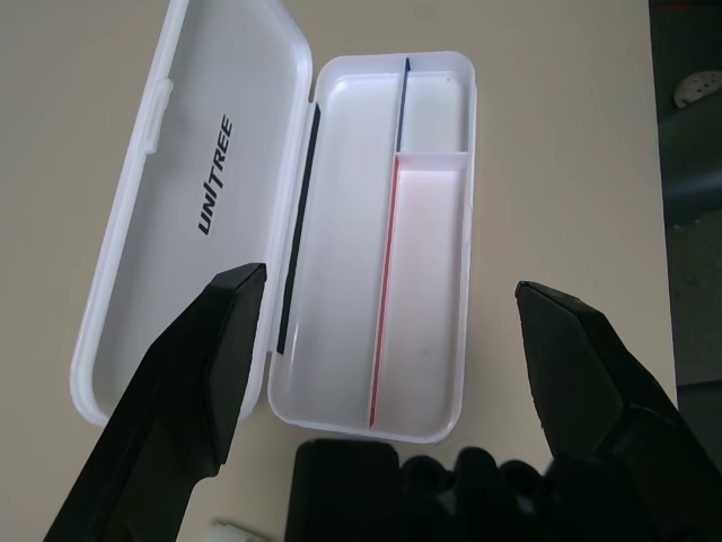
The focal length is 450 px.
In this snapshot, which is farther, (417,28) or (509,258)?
(417,28)

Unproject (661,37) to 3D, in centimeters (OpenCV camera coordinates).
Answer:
(72.0, -55.5, 105.7)

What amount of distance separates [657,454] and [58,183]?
32.7 cm

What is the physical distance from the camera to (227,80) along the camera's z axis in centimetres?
19.5

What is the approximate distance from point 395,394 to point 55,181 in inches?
9.81

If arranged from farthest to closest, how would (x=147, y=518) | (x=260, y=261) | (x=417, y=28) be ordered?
(x=417, y=28), (x=260, y=261), (x=147, y=518)

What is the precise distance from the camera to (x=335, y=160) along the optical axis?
241mm

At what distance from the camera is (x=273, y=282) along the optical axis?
0.214 m

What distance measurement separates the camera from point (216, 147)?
187 millimetres

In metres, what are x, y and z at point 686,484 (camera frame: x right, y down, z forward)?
(0.048, 0.031, 0.065)

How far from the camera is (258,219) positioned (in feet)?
0.689

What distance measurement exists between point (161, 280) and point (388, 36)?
0.653 feet

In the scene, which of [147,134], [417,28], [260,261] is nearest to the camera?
[147,134]

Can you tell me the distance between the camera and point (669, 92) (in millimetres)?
1012

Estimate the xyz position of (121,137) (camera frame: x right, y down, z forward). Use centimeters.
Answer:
(-15.0, -8.5, 28.2)

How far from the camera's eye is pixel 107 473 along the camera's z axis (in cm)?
6.2

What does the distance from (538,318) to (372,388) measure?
0.361 feet

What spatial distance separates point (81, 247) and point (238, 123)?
134mm

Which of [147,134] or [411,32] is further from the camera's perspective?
[411,32]

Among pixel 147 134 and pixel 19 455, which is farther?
pixel 19 455

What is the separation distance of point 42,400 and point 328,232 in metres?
0.175

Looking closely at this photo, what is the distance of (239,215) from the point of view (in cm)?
19.9

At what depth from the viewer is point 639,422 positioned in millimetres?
73
